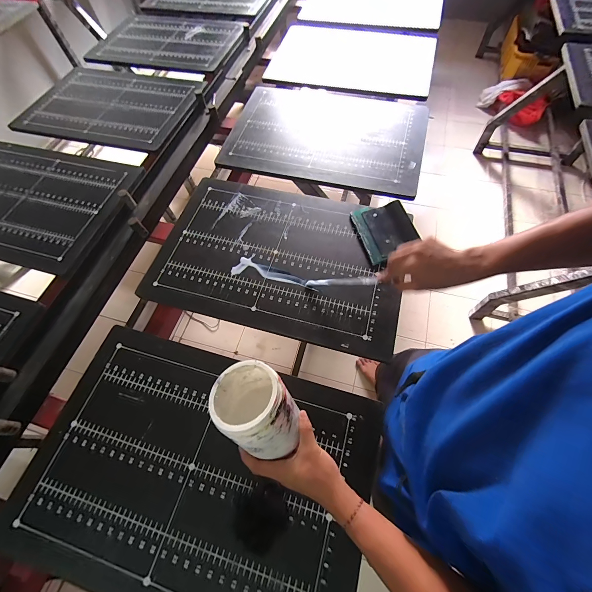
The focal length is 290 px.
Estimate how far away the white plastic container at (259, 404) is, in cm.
43.2
